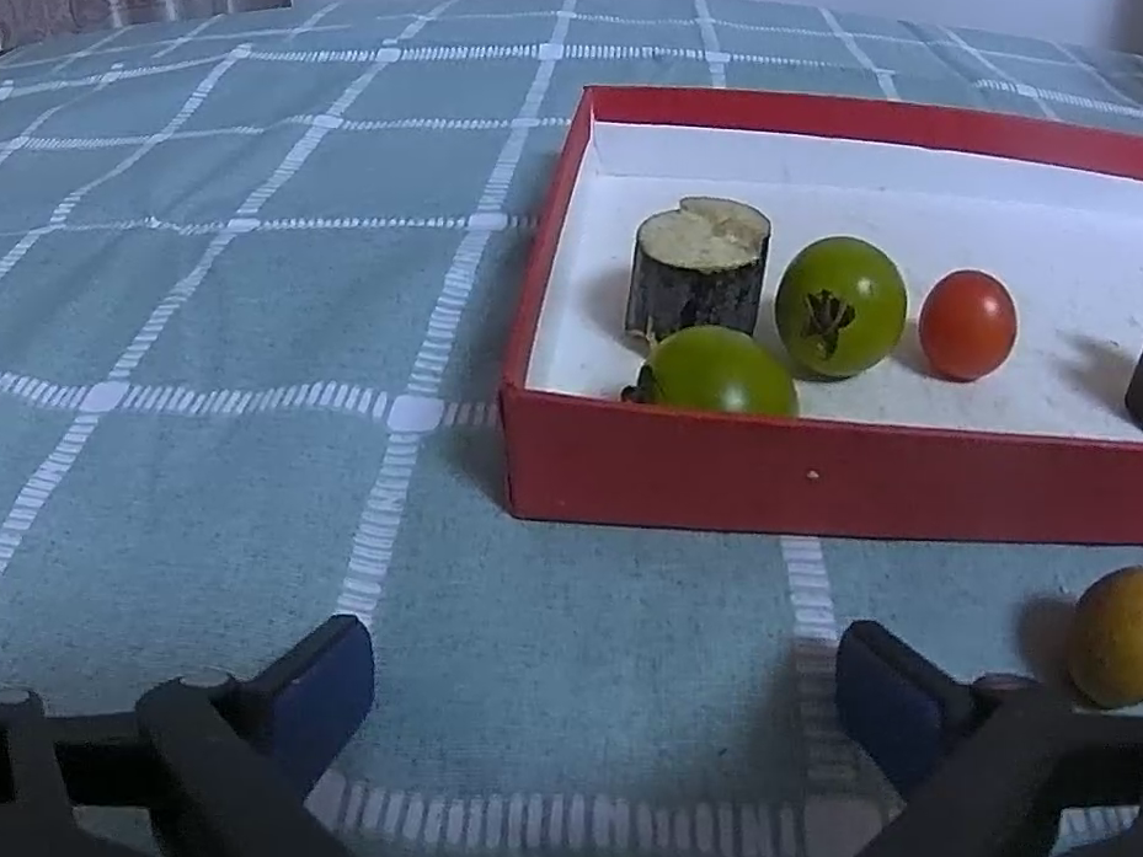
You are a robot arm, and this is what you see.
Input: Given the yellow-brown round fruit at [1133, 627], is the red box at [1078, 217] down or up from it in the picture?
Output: up
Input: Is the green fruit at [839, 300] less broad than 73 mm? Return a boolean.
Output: true
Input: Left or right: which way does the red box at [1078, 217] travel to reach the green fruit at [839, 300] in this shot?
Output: left
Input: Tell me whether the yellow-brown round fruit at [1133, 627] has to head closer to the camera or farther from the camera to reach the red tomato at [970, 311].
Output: farther
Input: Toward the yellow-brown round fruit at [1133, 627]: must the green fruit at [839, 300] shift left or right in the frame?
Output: right
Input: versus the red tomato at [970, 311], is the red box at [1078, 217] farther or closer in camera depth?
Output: farther
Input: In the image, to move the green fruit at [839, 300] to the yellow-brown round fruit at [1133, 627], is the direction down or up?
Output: down
